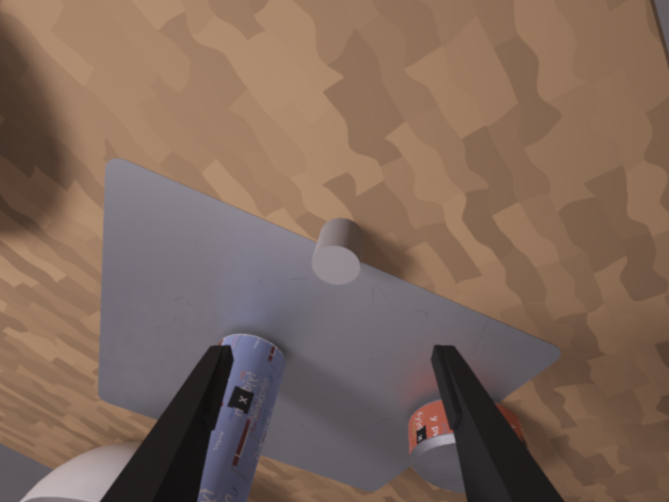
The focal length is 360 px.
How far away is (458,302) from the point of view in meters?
0.22

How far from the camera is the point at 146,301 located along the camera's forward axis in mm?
257

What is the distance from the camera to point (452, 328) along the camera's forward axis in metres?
0.23

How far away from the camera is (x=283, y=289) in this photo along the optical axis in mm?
232

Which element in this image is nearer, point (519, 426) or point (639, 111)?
point (639, 111)

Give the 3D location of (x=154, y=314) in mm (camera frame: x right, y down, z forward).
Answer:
(-131, 46, 264)

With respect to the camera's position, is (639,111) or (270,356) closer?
(639,111)

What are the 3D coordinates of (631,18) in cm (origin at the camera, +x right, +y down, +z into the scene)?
(10.8, -8.4, 13.2)

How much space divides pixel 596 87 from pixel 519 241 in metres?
0.08

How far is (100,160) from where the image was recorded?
0.20 meters

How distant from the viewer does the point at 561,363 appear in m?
0.24

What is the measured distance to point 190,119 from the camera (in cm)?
17.6

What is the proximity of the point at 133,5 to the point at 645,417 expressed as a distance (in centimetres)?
39.0

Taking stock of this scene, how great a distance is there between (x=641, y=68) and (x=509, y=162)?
5.5cm

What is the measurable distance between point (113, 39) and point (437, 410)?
0.953ft

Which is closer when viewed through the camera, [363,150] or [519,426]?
[363,150]

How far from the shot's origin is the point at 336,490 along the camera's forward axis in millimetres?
397
